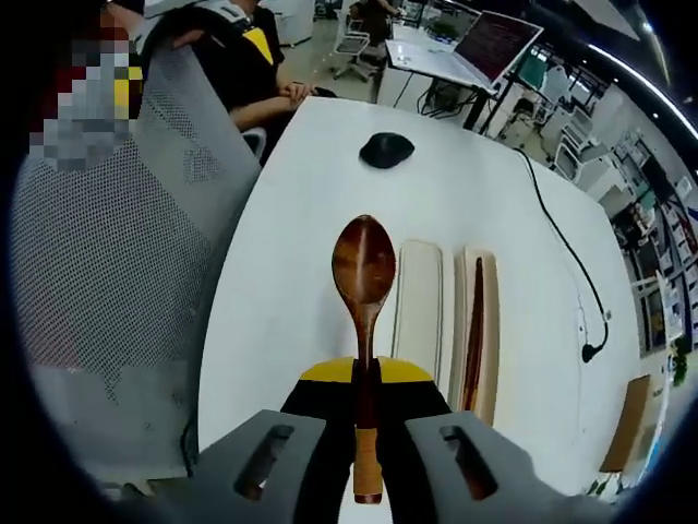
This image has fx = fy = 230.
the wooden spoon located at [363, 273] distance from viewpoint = 139 millimetres
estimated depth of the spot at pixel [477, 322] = 240 millimetres
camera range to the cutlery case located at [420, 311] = 245 millimetres
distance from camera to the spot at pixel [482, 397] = 190 millimetres
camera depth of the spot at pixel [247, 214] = 267 millimetres
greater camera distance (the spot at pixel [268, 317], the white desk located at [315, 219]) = the white desk located at [315, 219]
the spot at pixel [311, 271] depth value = 248 millimetres
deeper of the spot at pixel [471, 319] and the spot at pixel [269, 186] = the spot at pixel [269, 186]
